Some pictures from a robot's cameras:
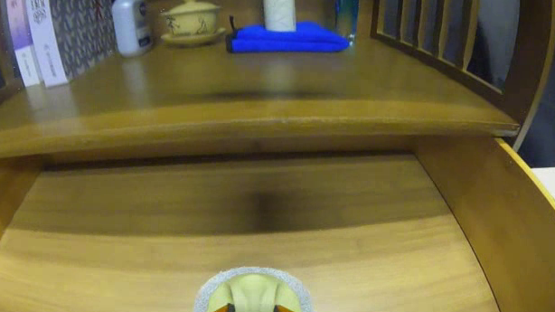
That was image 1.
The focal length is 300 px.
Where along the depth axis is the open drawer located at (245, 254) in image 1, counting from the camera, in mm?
220 mm.
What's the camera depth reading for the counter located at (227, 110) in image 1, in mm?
183 mm.
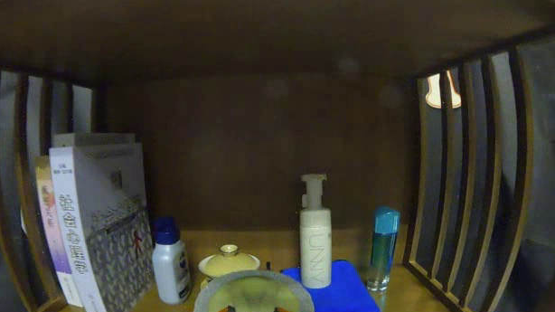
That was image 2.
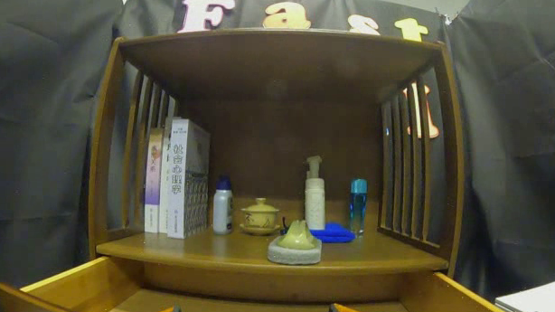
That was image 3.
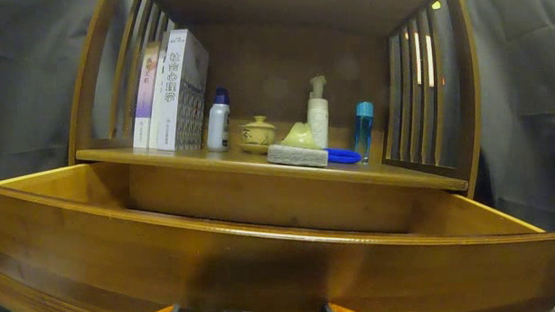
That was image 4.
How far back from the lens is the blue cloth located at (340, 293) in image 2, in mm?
340 mm.
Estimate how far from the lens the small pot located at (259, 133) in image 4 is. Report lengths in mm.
558 mm.
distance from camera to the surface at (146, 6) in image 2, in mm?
191 mm.
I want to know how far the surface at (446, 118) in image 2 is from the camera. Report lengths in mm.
351 mm.
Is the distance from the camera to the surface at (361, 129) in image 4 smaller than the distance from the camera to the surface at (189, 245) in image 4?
No.
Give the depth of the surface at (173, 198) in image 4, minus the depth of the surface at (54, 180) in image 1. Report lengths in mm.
169 mm.
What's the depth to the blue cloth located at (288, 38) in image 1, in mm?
313 mm.
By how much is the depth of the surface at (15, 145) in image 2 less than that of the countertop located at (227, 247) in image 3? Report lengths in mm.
217 mm.
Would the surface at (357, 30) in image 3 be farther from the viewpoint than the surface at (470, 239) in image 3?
Yes.
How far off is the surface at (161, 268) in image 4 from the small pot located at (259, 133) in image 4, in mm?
442 mm.
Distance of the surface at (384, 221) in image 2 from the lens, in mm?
359 mm.
